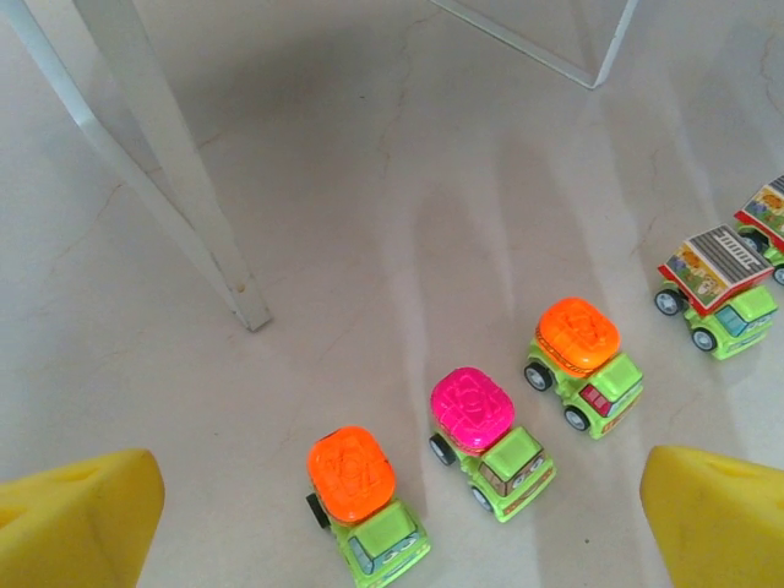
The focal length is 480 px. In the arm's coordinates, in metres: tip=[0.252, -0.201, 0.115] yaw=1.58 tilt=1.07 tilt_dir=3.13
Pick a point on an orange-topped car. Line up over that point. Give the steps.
Orange-topped car: pixel (361, 496)
Spot straight below the gripper: (394, 536)
Gap right in the picture ≈ -0.010 m
Gap up in the picture ≈ 0.010 m
Picture right, in the arm's axes = (cos(yaw), sin(yaw)) = (cos(1.58), sin(1.58)) = (-0.009, 1.000)
Picture up, in the arm's axes = (-sin(yaw), cos(yaw)) = (-1.000, -0.009)
Move = gap right × picture right + gap up × picture up = -0.010 × (-0.009, 1.000) + 0.010 × (-1.000, -0.009) = (-0.010, -0.010) m
Target = tip + move = (0.252, -0.201) + (-0.010, -0.010) = (0.242, -0.211) m
Length of the move = √((-0.010)² + (-0.010)²) = 0.014 m
Lined up before the move (within 0.02 m)? 0.014 < 0.02, so yes
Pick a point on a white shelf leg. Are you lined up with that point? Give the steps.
White shelf leg: pixel (179, 168)
Spot straight below the gripper: (394, 536)
Gap right in the picture ≈ -0.065 m
Gap up in the picture ≈ 0.089 m
Picture right, in the arm's axes = (cos(yaw), sin(yaw)) = (cos(1.58), sin(1.58)) = (-0.009, 1.000)
Picture up, in the arm's axes = (-sin(yaw), cos(yaw)) = (-1.000, -0.009)
Move = gap right × picture right + gap up × picture up = -0.065 × (-0.009, 1.000) + 0.089 × (-1.000, -0.009) = (-0.088, -0.066) m
Target = tip + move = (0.252, -0.201) + (-0.088, -0.066) = (0.164, -0.267) m
Length of the move = √((-0.088)² + (-0.066)²) = 0.110 m
Lined up (within 0.02 m)? 0.110 ≥ 0.02, so no
